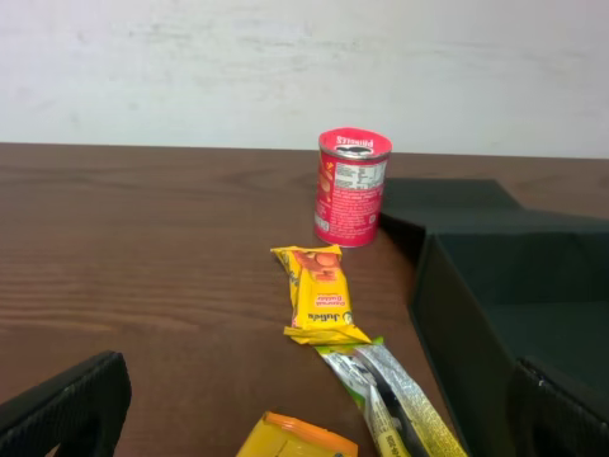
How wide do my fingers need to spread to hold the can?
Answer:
That'd be about 2.5 inches.
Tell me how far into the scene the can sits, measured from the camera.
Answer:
Roughly 15.1 inches.
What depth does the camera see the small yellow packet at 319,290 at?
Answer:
12.6 inches.
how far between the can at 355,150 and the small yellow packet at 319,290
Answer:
The distance is about 5.5 inches.
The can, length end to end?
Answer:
Around 4.7 inches, longest side.
